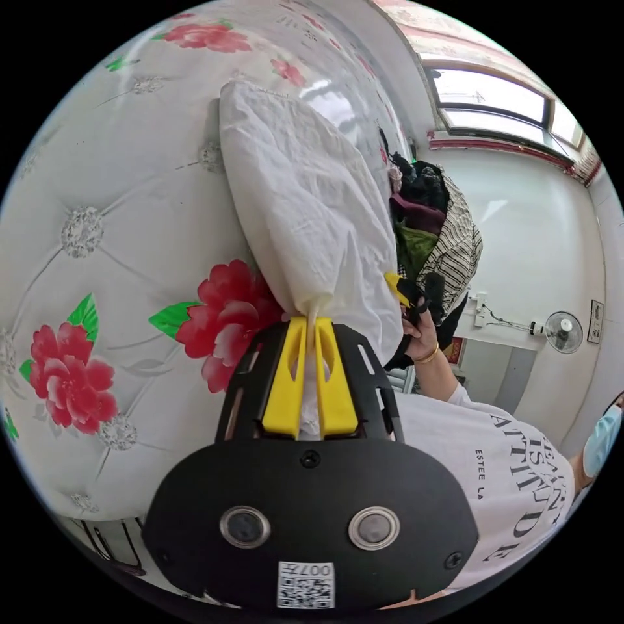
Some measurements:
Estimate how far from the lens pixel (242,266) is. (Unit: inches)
6.8
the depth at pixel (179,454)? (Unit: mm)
123
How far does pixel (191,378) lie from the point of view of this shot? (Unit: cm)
14.2
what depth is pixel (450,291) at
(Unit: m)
0.672
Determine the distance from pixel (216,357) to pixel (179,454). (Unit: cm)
11.5
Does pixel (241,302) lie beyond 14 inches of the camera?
nope
